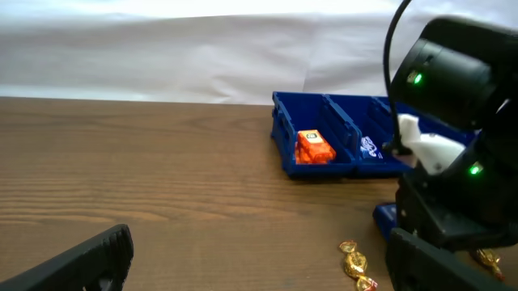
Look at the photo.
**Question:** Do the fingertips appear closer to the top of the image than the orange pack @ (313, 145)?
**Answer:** No.

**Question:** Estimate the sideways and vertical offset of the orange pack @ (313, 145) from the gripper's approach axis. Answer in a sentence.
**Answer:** The gripper should go 7.3 centimetres to the right and 10.4 centimetres down.

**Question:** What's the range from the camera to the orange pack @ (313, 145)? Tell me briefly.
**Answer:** Estimated at 39.9 centimetres.

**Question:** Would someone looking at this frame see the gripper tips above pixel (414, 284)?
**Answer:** Yes.

